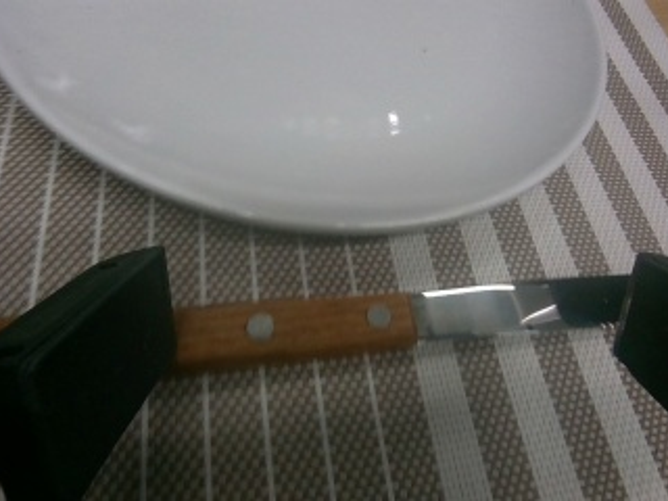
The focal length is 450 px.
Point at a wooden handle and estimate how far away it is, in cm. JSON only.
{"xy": [234, 337], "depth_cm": 9.7}
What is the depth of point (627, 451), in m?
0.11
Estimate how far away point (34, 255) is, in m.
0.11
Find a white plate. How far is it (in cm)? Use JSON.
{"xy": [314, 115], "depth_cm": 14.3}
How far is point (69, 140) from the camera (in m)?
0.10
